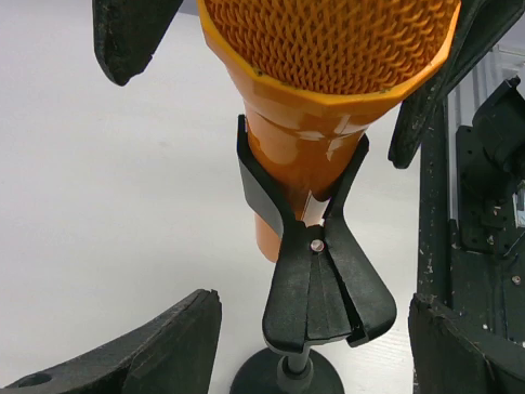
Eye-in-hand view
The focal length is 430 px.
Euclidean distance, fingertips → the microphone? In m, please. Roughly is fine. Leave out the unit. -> 0.09
